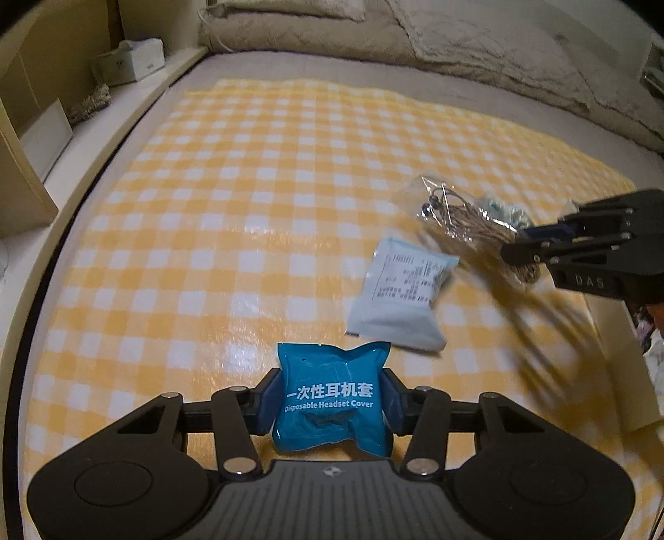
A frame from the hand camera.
Query: For this image, determine the depth of the yellow checked cloth @ x=248, y=187. I need it in cm.
Result: 28.1 cm
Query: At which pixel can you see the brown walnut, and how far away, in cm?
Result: not in this picture
